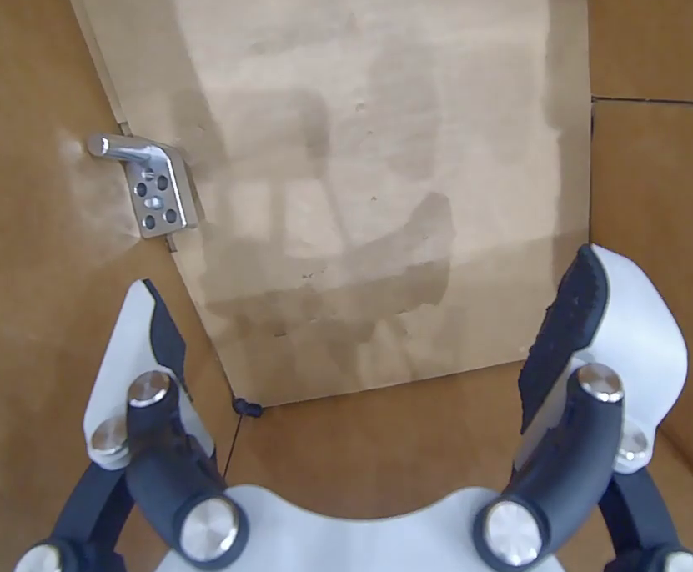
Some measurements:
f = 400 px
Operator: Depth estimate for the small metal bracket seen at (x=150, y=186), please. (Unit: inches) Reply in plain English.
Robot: Its depth is about 7.0 inches.
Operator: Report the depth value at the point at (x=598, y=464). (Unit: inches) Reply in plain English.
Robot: About 2.5 inches.
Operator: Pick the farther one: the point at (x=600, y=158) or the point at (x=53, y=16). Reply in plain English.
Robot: The farther one is the point at (x=600, y=158).
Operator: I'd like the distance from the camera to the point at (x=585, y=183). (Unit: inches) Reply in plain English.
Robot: Maybe 7.5 inches.
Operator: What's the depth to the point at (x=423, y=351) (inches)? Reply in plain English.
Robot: About 9.3 inches from the camera.
